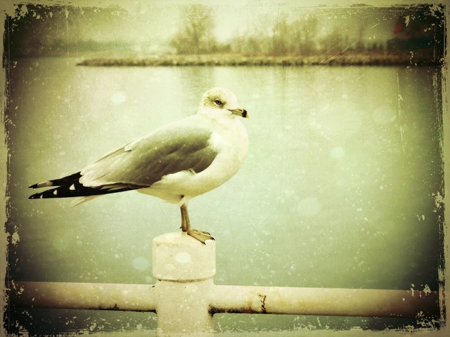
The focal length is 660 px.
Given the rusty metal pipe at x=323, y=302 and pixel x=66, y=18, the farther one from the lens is pixel x=66, y=18.
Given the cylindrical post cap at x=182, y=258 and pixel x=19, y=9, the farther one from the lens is pixel x=19, y=9.
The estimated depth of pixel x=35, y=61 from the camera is 1.73 m.
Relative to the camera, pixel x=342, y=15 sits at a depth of 1.66 m.
